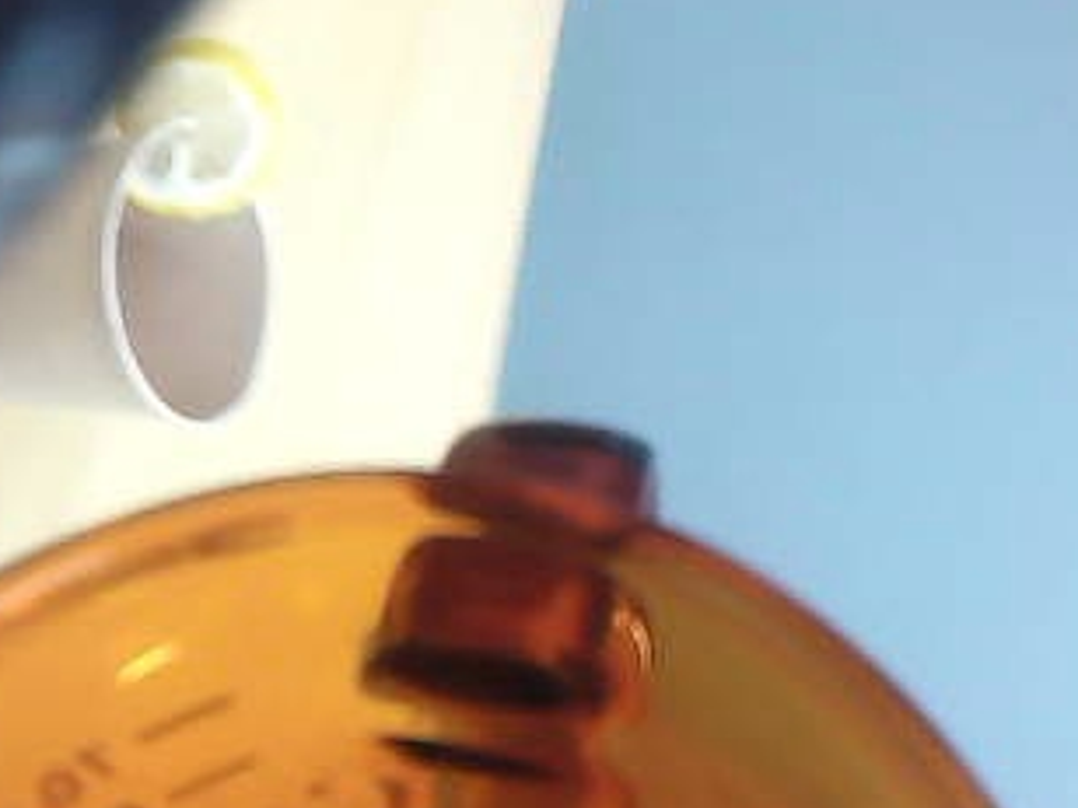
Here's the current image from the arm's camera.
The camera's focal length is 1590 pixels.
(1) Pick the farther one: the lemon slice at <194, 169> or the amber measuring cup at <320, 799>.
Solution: the lemon slice
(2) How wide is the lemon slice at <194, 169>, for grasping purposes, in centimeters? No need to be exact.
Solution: 4 cm
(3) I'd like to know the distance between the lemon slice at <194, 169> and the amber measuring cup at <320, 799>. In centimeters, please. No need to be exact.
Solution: 31 cm
